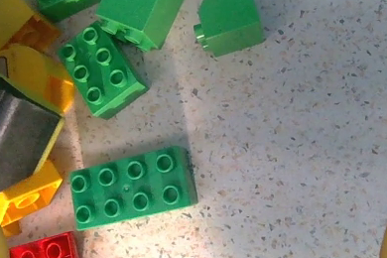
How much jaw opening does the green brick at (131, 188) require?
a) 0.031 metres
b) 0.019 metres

a

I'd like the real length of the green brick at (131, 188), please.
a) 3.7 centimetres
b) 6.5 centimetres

b

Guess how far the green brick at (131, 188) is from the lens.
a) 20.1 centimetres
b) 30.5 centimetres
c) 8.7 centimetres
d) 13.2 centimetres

a

